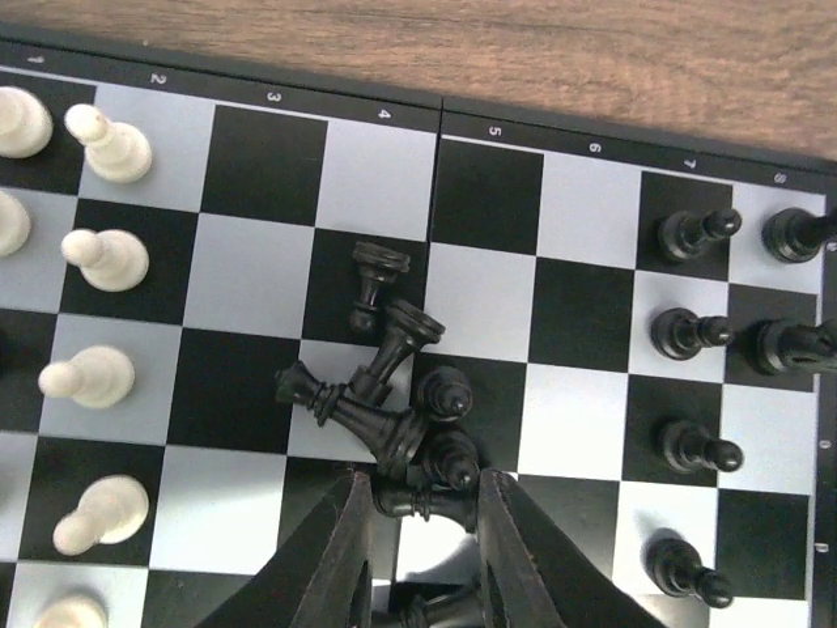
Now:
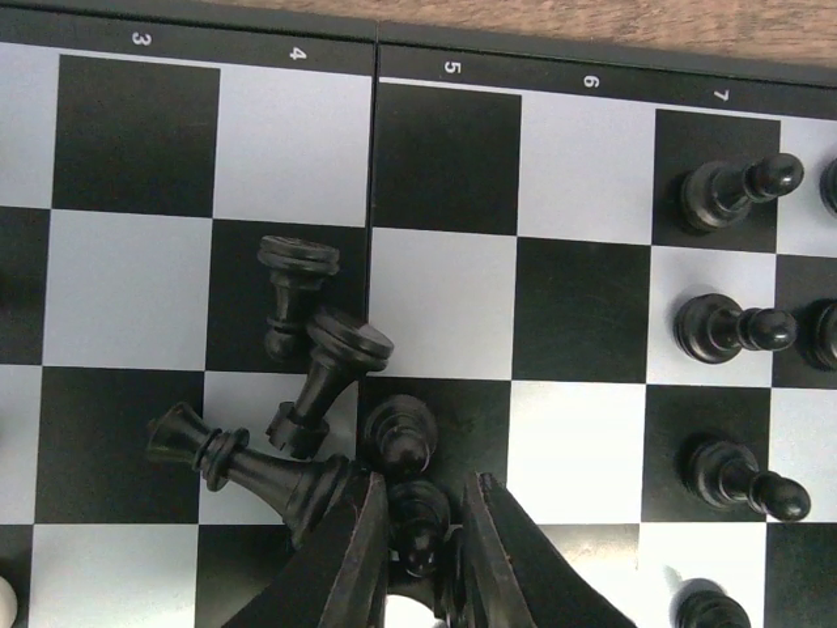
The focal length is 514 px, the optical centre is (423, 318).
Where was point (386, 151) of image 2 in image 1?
[444, 187]
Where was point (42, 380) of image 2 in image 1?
[181, 337]
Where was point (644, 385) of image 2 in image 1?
[626, 374]
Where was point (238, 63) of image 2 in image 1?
[341, 118]
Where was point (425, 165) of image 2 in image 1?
[472, 200]
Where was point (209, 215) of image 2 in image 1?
[313, 224]
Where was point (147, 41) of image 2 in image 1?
[277, 98]
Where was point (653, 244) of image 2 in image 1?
[636, 268]
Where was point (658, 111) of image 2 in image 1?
[643, 172]
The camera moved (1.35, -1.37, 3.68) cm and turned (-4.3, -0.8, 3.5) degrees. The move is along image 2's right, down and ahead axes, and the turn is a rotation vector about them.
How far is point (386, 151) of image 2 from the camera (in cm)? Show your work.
Same point in image 1: (444, 187)
Lens distortion: small
With the camera's turn undone = (444, 187) rotated by (4.3, 0.8, -3.5) degrees = (442, 144)
Parallax in x = 442 − 386 = 56 px
Pixels from centre = 442 − 423 = 19 px
Depth = (focal length × move right − pixels from centre × move ahead) ÷ parallax = (514 × 1.35 − 19 × 3.68) ÷ 56 = (693.9 − 69.92) ÷ 56 = 623.98 ÷ 56 = 11.1 cm
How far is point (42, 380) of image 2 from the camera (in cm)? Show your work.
Same point in image 1: (181, 337)
Lens distortion: small
With the camera's turn undone = (181, 337) rotated by (4.3, 0.8, -3.5) degrees = (190, 313)
Parallax in x = 190 − 42 = 148 px
Pixels from centre = 190 − 423 = -233 px
Depth = (focal length × move right − pixels from centre × move ahead) ÷ parallax = (514 × 1.35 − (-233) × 3.68) ÷ 148 = (693.9 − (-857.44)) ÷ 148 = 1551.34 ÷ 148 = 10.5 cm
